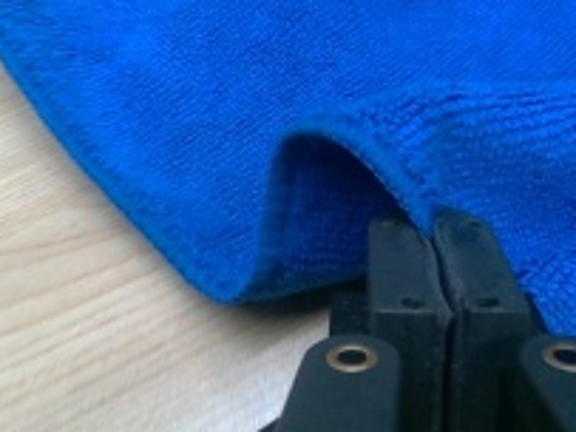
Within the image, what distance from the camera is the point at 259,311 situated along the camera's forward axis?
4.94 inches

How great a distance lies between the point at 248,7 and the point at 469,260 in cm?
11.4

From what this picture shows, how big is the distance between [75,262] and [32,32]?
0.070 m

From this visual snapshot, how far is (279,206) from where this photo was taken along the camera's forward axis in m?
0.105

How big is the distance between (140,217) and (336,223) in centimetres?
5.2

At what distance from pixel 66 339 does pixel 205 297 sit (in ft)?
0.095

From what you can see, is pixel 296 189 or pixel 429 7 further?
pixel 429 7

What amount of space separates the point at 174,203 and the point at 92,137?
0.031 m

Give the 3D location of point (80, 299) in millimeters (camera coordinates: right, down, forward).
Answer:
(-43, 18, 136)

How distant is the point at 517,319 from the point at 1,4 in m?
0.163

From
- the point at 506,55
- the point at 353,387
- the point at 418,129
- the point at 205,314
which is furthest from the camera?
the point at 506,55

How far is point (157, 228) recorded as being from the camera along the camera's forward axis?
5.40 inches

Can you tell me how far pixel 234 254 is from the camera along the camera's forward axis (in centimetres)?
12.5

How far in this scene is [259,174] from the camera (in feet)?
0.449

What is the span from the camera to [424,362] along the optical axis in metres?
0.077

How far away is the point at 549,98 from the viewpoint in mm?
115

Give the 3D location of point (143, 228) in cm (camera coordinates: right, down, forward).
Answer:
(-3.1, 0.3, 14.0)

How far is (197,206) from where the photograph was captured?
5.15 inches

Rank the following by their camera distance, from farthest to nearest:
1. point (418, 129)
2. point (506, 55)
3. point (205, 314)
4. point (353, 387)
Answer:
point (506, 55), point (205, 314), point (418, 129), point (353, 387)

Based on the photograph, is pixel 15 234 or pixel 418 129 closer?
pixel 418 129

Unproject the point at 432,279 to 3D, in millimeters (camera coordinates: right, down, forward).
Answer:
(20, 9, 85)

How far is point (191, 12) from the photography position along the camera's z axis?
173 mm

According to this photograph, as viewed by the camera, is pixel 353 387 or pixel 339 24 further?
pixel 339 24
